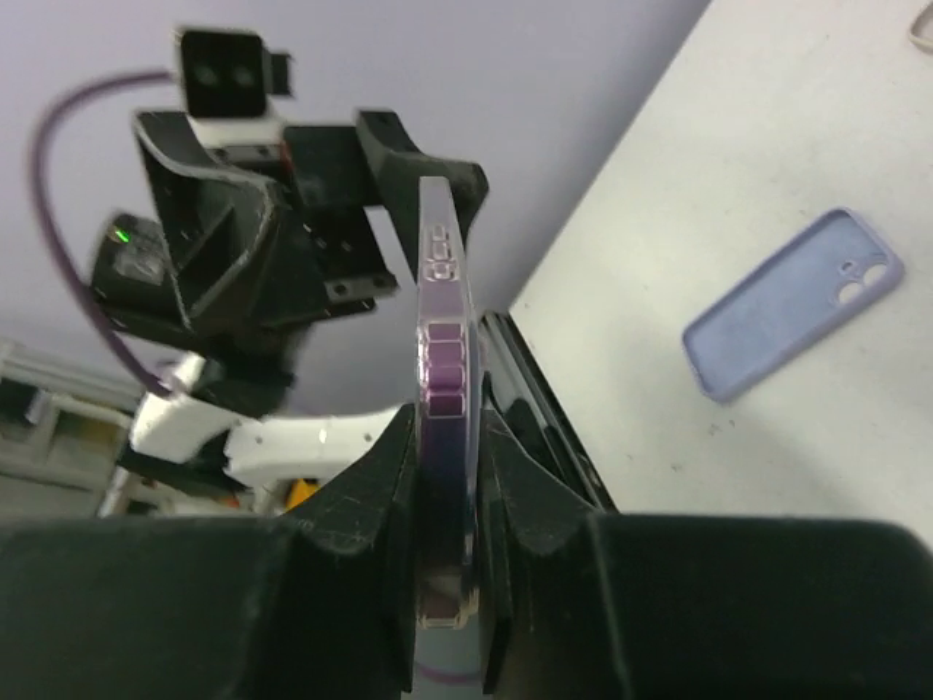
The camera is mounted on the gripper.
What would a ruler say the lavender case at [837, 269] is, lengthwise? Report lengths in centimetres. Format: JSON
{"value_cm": 15.2}

